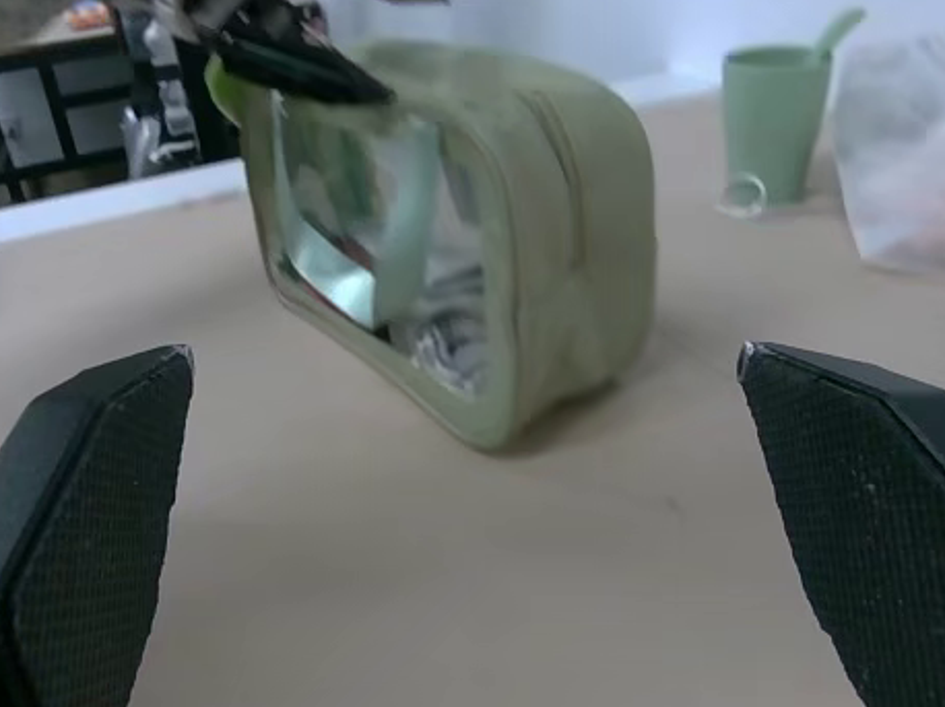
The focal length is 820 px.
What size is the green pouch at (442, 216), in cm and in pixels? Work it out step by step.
True span ≈ 18.4 cm
Endpoints: (419, 45), (474, 443)
Apparent span = √((474 - 419)² + (443 - 45)²) = 402 px
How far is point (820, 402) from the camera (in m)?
0.085
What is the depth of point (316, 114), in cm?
39.6
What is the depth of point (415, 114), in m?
0.332
